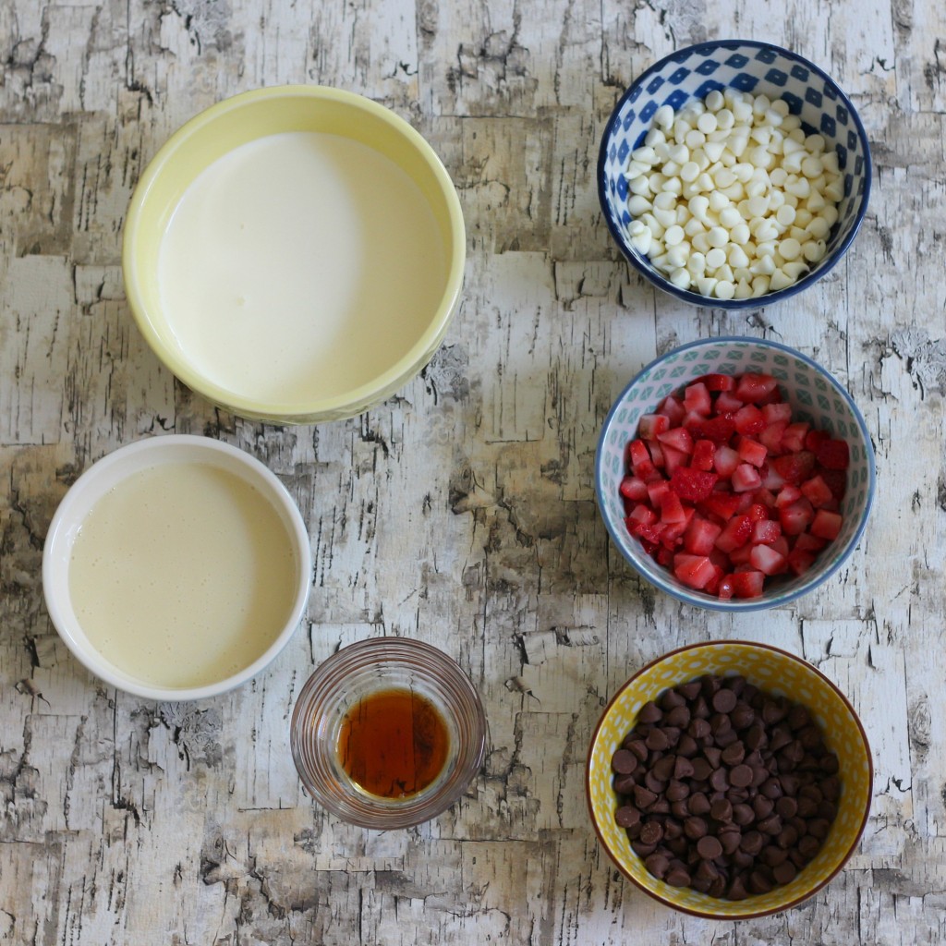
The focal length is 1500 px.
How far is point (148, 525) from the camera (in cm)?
65.0
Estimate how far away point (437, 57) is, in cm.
68.9
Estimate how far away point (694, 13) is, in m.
0.689
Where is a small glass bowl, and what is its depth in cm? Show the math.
Position in the image: (361, 684)
Edges: (297, 770), (473, 687)
Apparent span = √((473 - 297)² + (770 - 687)²) = 195 px
Physical span ≈ 8.4 cm
Distance = focal length · physical span / apparent span = 1500 · 8.4 / 195 = 64.6 cm
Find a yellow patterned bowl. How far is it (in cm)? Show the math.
Position in the image: (777, 683)
Edges: (589, 765), (870, 769)
Apparent span = √((870 - 589)² + (769 - 765)²) = 281 px
Physical span ≈ 11.8 cm
Distance = focal length · physical span / apparent span = 1500 · 11.8 / 281 = 63.0 cm
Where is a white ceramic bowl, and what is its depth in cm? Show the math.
Position in the image: (120, 476)
Edges: (42, 559), (309, 563)
Apparent span = √((309 - 42)² + (563 - 559)²) = 267 px
Physical span ≈ 11.4 cm
Distance = focal length · physical span / apparent span = 1500 · 11.4 / 267 = 64.0 cm
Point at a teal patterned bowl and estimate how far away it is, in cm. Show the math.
Position in the image: (805, 406)
Edges: (600, 438), (873, 468)
Apparent span = √((873 - 600)² + (468 - 438)²) = 275 px
Physical span ≈ 11.6 cm
Distance = focal length · physical span / apparent span = 1500 · 11.6 / 275 = 63.3 cm
